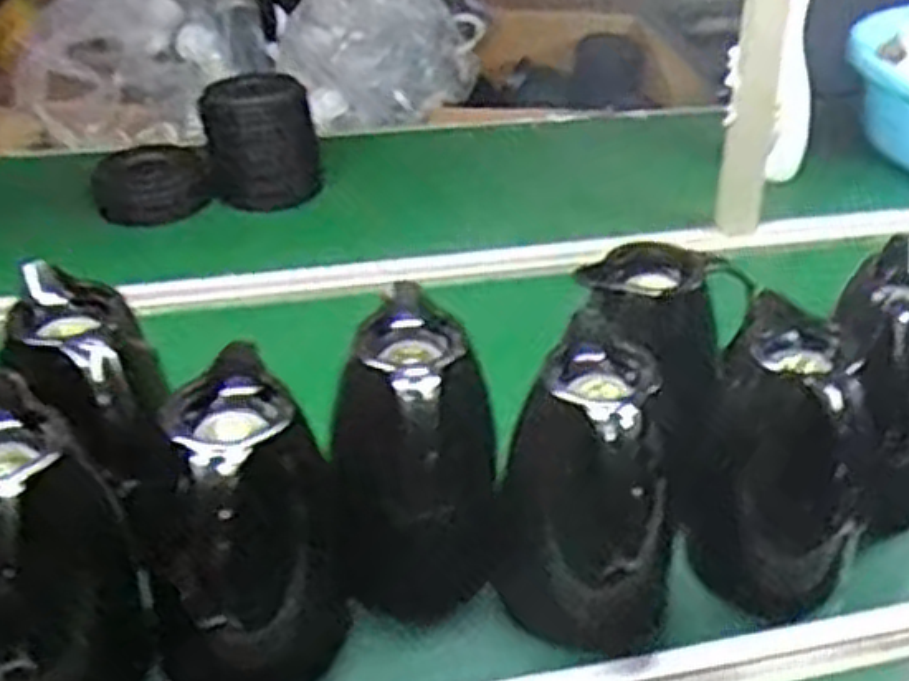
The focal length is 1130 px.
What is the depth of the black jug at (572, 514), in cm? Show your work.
Edges: (603, 332), (576, 649)
Real size ≈ 23.1 cm
Size in the image = √((603 − 576)² + (649 − 332)²) = 318 px
Depth = focal length × real size / size in the image = 1130 × 23.1 / 318 = 82.1 cm
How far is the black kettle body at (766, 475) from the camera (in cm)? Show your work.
Edges: (828, 320), (738, 609)
Real size ≈ 21.8 cm
Size in the image = √((828 − 738)² + (609 − 320)²) = 303 px
Depth = focal length × real size / size in the image = 1130 × 21.8 / 303 = 81.3 cm
